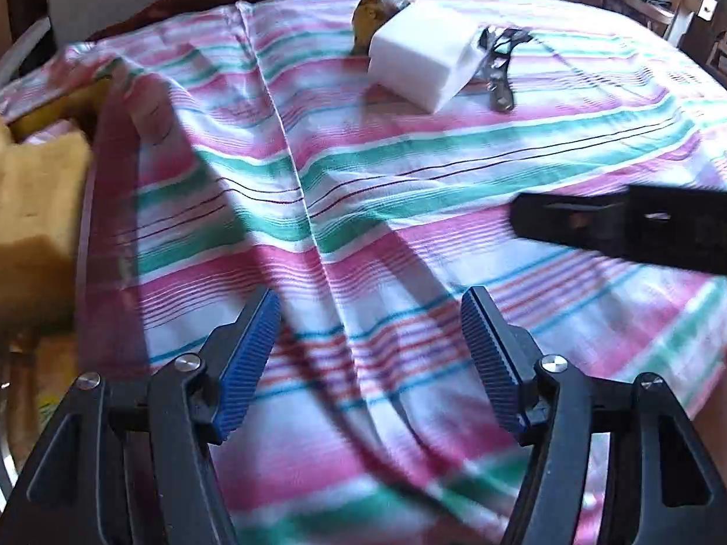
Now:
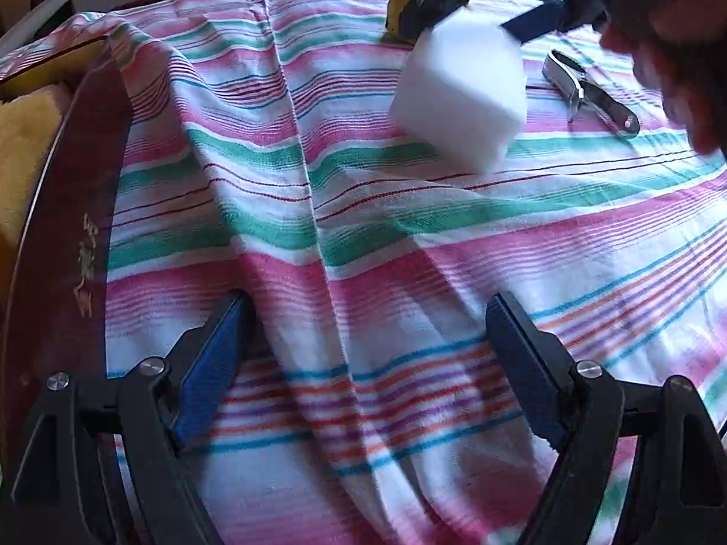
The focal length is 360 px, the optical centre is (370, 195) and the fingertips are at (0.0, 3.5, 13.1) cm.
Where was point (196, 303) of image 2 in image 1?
[220, 290]
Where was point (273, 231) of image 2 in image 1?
[276, 228]
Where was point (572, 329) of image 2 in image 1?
[526, 288]
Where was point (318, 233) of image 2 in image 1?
[311, 227]
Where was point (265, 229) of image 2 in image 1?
[270, 227]
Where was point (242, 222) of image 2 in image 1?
[252, 222]
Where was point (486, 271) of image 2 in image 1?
[450, 247]
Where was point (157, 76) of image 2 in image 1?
[158, 104]
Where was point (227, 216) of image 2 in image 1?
[239, 218]
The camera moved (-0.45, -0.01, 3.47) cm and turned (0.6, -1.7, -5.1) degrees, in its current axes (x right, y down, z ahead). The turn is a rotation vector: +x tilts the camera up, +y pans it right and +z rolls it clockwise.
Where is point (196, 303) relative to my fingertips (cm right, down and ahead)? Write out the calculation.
In image 1: (220, 290)
Lens distortion: too large to triangulate
Estimated depth ≈ 11.2 cm
Right of the camera ≈ -6.1 cm
Down from the camera ≈ 3.8 cm
From the fingertips = (right, down, depth) − fingertips = (-6.1, 3.8, 11.2) − (0.0, 3.5, 13.1) = (-6.1, 0.3, -1.9) cm
Between the fingers? no
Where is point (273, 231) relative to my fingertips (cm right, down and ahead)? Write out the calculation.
In image 1: (276, 228)
Lens distortion: too large to triangulate
Estimated depth ≈ 12.4 cm
Right of the camera = (x − centre x) × depth / focal length = (273 − 370) × 12.4 / 360 = -3.3 cm
Down from the camera = (y − centre y) × depth / focal length = (231 − 195) × 12.4 / 360 = 1.2 cm
From the fingertips = (right, down, depth) − fingertips = (-3.3, 1.2, 12.4) − (0.0, 3.5, 13.1) = (-3.3, -2.3, -0.7) cm
Between the fingers? no
